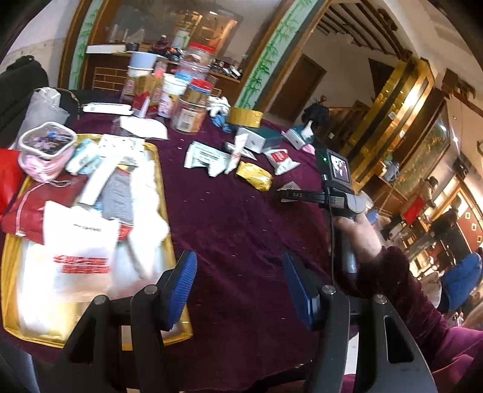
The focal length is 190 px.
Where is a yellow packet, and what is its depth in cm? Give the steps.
Position in the image: (257, 176)
Edges: (237, 167), (271, 185)
Apparent size = sqrt((271 - 237)^2 + (185 - 167)^2) = 38 px
Actual size: about 7.9 cm
Depth = focal length * actual size / apparent size = 190 * 7.9 / 38 = 39.5 cm
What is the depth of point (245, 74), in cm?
111.5
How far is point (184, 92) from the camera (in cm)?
36.4
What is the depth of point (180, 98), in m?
0.373
